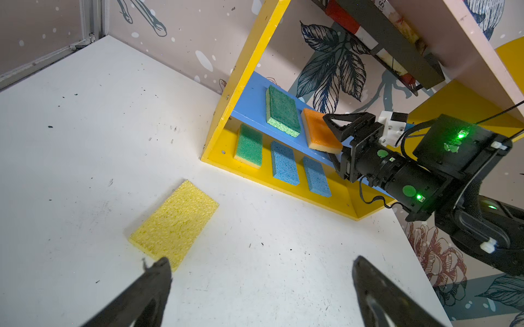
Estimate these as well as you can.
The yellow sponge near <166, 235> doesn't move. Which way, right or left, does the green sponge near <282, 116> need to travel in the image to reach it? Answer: left
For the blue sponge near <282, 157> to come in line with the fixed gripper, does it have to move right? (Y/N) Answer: N
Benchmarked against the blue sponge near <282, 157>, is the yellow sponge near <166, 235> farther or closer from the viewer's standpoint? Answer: closer
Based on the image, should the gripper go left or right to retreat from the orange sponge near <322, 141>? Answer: left
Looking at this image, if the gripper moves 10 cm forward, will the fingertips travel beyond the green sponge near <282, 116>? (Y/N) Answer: N
